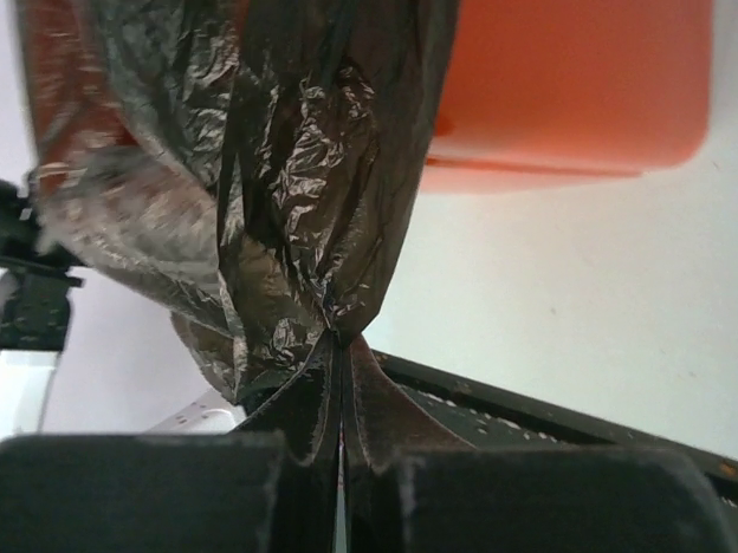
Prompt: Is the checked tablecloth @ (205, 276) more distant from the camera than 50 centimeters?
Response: I can't see the checked tablecloth here.

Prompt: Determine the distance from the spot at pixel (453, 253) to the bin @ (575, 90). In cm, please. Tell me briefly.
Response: The distance from the spot at pixel (453, 253) to the bin @ (575, 90) is 30.2 centimeters.

